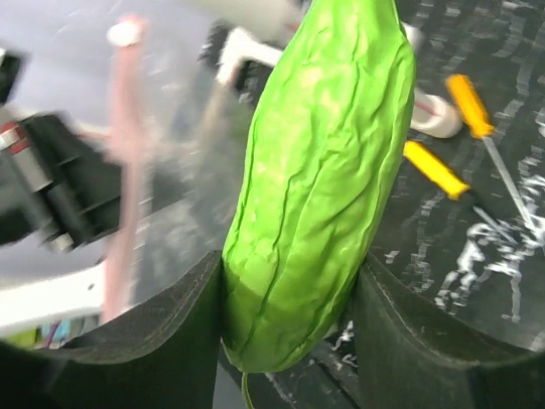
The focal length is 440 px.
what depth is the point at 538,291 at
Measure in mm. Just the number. 363
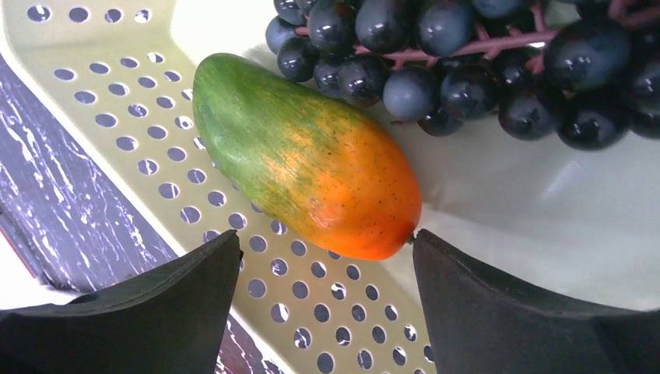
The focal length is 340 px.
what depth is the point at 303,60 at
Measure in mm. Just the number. 134
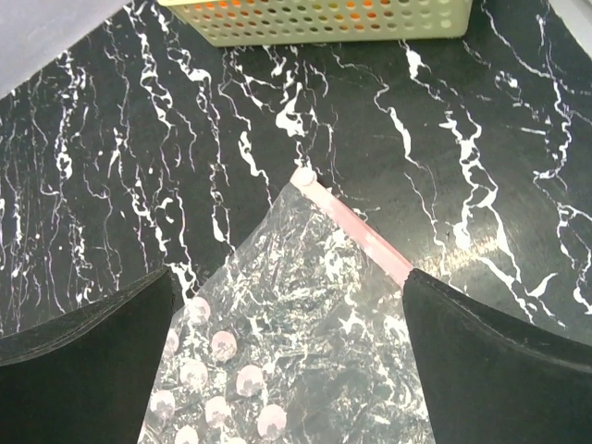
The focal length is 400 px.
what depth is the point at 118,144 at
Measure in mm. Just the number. 485
